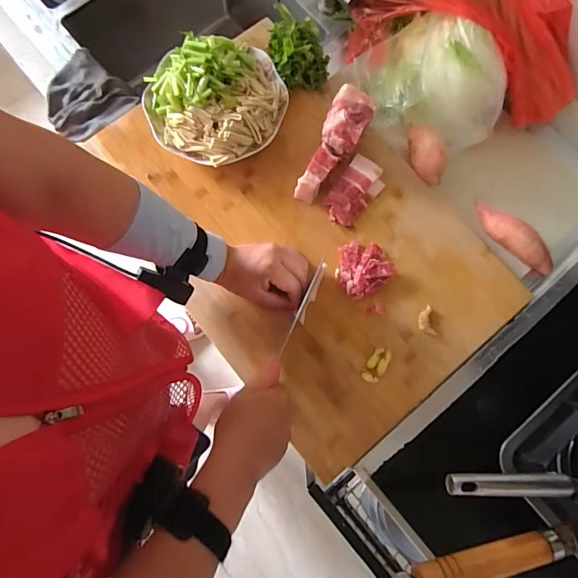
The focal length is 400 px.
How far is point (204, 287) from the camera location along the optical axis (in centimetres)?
54.5

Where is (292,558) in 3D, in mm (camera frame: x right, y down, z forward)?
(10, 831, 1226)

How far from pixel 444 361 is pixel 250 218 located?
0.34 m

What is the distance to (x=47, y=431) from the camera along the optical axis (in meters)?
0.27

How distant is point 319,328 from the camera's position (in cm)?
54.1

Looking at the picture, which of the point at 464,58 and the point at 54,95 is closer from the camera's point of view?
the point at 464,58

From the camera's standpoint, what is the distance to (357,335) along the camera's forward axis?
541 millimetres

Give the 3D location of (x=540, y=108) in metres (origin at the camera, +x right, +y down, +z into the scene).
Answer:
(0.356, -0.255, 0.563)

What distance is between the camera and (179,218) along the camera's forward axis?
1.490ft

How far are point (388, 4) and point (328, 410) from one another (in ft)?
1.95

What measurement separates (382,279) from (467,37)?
1.117 feet

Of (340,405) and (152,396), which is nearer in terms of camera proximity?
(152,396)

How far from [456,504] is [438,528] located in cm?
4.4

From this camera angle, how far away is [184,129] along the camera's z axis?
559 mm

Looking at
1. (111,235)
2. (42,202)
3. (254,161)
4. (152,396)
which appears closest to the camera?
(42,202)

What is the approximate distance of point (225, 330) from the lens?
1.823 ft

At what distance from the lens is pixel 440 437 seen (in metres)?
0.66

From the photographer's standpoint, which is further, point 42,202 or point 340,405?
point 340,405

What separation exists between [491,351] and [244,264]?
36.2 centimetres

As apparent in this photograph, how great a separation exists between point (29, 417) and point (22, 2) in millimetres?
761

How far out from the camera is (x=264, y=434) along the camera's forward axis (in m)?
0.40

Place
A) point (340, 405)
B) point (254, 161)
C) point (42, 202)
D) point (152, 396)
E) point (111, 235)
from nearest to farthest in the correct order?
point (42, 202) < point (111, 235) < point (152, 396) < point (340, 405) < point (254, 161)

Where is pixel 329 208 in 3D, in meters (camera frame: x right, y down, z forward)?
(0.058, -0.116, 0.576)
